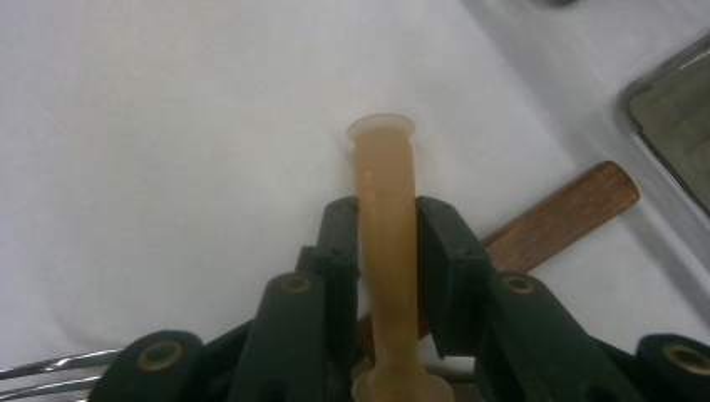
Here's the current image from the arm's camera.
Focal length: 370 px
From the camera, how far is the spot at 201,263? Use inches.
About 4.6 inches.

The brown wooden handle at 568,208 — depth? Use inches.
About 4.3 inches.

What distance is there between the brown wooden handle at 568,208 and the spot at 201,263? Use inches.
About 4.6 inches.

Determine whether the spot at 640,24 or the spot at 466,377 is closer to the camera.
The spot at 466,377.

